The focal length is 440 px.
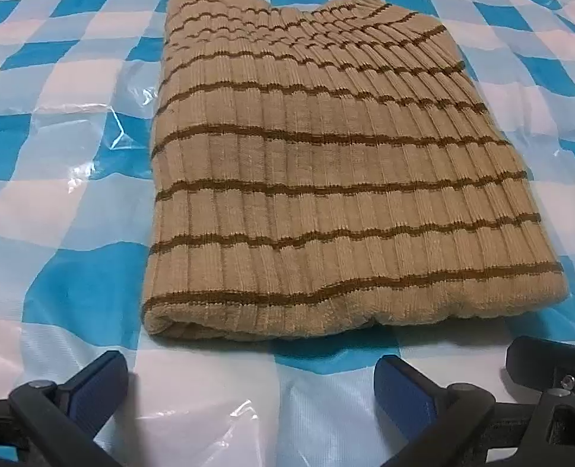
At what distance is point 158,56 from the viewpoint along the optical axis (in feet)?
1.01

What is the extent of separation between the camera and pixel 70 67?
0.29 metres

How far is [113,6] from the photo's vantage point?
37.2cm

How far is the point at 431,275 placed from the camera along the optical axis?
0.17 m

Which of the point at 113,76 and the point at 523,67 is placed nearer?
the point at 113,76

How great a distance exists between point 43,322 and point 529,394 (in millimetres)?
203

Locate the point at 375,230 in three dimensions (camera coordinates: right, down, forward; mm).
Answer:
(37, -1, 184)

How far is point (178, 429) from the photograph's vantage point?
5.82 inches

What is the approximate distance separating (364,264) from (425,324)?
0.04 m

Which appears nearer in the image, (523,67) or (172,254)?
(172,254)

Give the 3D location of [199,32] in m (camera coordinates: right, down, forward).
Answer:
(-0.055, -0.131, 0.263)

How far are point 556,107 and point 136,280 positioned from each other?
331mm

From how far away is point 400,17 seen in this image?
11.06 inches

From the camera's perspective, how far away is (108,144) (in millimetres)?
257

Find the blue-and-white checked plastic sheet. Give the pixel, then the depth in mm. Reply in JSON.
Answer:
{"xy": [10, 130], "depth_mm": 260}

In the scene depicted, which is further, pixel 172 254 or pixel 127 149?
pixel 127 149

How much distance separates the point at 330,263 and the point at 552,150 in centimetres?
20.7

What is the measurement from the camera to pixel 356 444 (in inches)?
6.01
